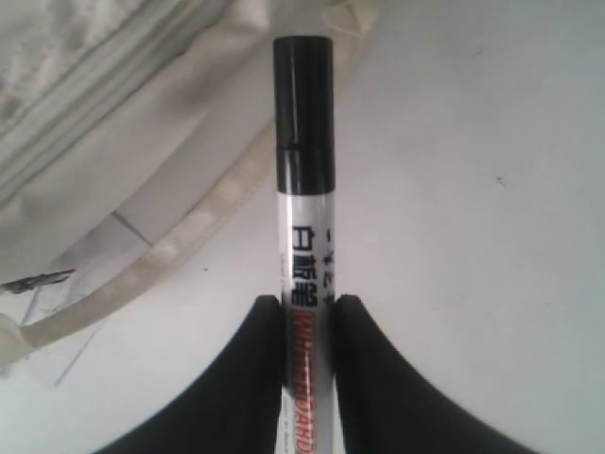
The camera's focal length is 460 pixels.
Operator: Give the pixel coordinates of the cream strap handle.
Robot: (180, 240)
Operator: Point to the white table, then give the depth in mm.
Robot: (473, 190), 237 millimeters
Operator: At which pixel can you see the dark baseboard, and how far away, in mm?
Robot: no dark baseboard in view
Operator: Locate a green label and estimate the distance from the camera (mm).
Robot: no green label visible
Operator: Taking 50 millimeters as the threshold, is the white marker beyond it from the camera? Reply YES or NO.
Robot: YES
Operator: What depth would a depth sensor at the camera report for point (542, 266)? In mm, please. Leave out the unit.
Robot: 230
